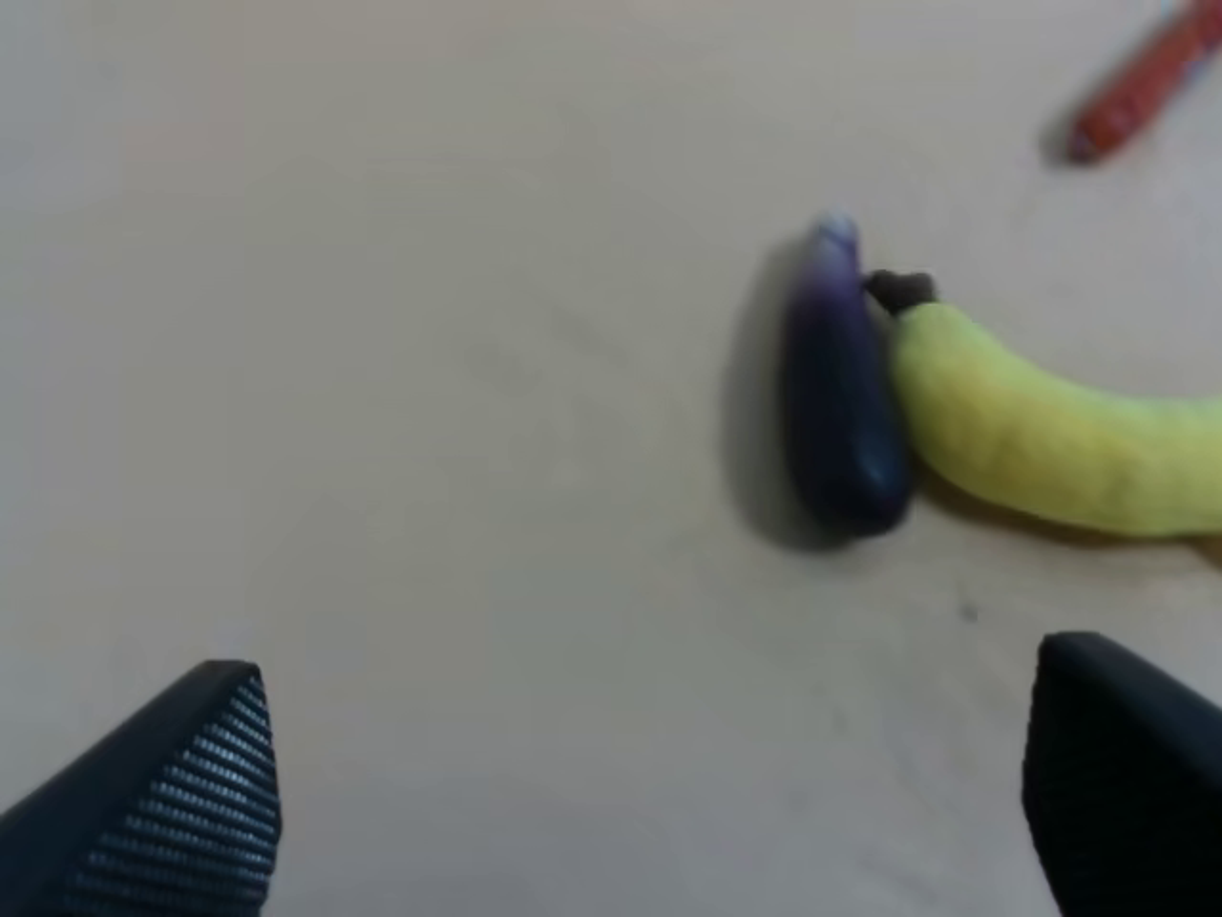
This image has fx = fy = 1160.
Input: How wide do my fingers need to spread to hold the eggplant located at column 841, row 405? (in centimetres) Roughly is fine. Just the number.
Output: 4
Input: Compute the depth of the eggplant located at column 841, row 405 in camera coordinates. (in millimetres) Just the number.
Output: 404
